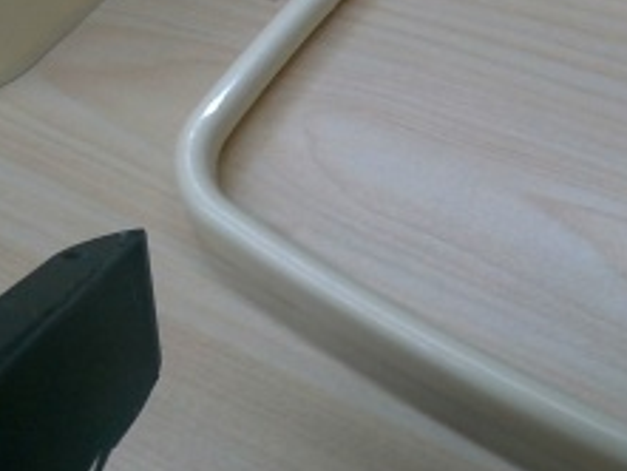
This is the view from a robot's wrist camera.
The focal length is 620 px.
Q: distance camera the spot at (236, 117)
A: ~0.175 m
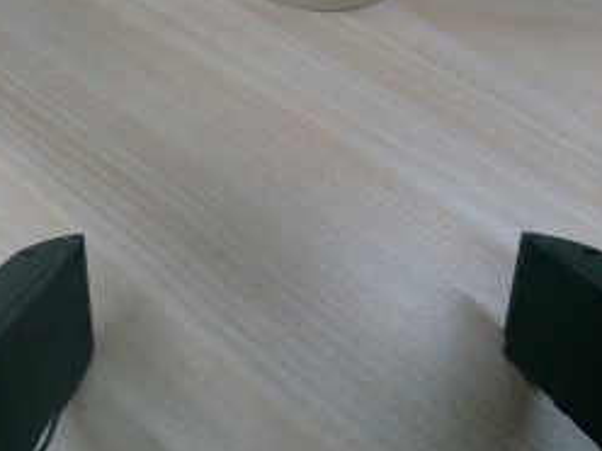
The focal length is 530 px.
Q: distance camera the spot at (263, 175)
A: ~0.121 m
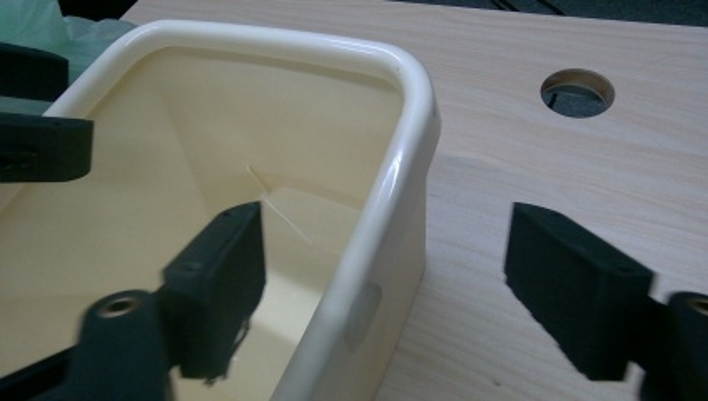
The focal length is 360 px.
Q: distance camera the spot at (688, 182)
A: ~0.226 m
